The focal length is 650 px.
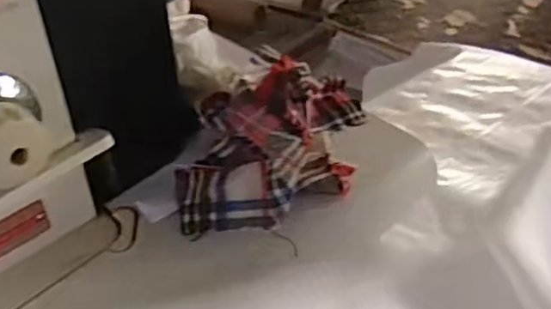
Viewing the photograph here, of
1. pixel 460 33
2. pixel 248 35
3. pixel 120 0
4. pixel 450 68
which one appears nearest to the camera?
pixel 120 0

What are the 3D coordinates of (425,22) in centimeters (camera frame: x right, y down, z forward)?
(36.2, -31.7, 160.5)

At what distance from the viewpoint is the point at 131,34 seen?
411 mm

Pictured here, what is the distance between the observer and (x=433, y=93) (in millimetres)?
929

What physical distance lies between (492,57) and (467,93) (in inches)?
3.41

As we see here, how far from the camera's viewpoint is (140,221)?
1.479 ft

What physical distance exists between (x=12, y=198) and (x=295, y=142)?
179mm

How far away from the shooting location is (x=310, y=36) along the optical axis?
199.8 centimetres

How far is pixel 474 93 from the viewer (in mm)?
934

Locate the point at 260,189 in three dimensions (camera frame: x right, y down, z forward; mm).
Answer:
(-10, 24, 439)

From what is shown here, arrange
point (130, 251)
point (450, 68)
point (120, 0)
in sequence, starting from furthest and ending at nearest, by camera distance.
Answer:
point (450, 68), point (130, 251), point (120, 0)

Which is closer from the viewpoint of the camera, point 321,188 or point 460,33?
point 321,188

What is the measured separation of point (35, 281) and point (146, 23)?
0.181 metres

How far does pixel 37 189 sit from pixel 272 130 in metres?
0.154

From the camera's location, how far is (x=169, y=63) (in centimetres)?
44.8

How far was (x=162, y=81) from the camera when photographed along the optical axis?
1.473 feet

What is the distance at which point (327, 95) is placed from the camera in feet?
1.787

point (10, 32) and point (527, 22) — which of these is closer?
point (10, 32)

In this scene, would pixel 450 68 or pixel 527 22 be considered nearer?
pixel 450 68

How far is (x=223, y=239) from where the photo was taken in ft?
1.431

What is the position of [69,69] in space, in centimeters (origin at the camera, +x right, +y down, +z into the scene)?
(-12.2, -4.9, 38.9)

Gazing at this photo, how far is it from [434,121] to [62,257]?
1.869 feet

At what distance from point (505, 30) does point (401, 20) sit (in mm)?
247
